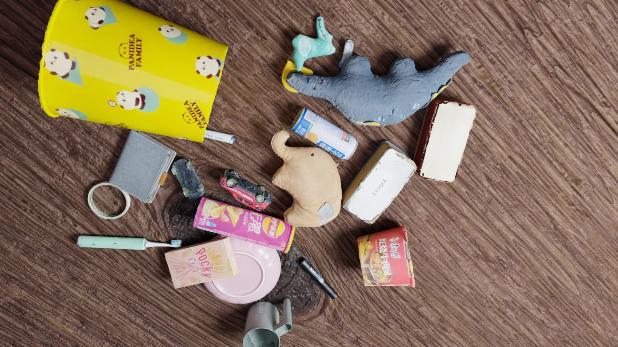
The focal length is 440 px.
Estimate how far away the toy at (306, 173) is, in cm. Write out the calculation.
Opposite edges: (288, 132), (288, 223)
Physical span ≈ 19.1 cm
Span in pixels = 223 - 132 = 91 px
Depth = focal length * physical span / span in pixels = 440 * 19.1 / 91 = 92.4 cm
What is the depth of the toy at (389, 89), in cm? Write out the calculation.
Opposite edges: (289, 74), (461, 66)
Physical span ≈ 33.8 cm
Span in pixels = sqrt((461 - 289)^2 + (74 - 66)^2) = 172 px
Depth = focal length * physical span / span in pixels = 440 * 33.8 / 172 = 86.5 cm
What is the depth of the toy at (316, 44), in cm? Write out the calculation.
Opposite edges: (292, 56), (332, 36)
Physical span ≈ 8.6 cm
Span in pixels = sqrt((332 - 292)^2 + (56 - 36)^2) = 45 px
Depth = focal length * physical span / span in pixels = 440 * 8.6 / 45 = 84.1 cm
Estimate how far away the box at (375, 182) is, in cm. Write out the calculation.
Opposite edges: (402, 150), (353, 214)
Physical span ≈ 17.3 cm
Span in pixels = sqrt((402 - 353)^2 + (214 - 150)^2) = 81 px
Depth = focal length * physical span / span in pixels = 440 * 17.3 / 81 = 94.0 cm
